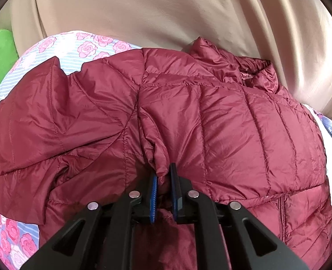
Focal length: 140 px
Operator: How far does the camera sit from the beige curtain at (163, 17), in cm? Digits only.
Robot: 16.3
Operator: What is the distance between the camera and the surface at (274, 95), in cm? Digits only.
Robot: 16.6
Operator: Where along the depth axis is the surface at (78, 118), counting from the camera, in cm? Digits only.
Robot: 12.2
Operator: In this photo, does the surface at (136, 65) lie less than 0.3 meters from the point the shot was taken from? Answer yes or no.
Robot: Yes
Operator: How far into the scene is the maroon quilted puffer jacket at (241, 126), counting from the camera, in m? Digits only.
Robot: 0.134
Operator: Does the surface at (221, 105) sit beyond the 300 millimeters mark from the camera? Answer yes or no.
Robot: No
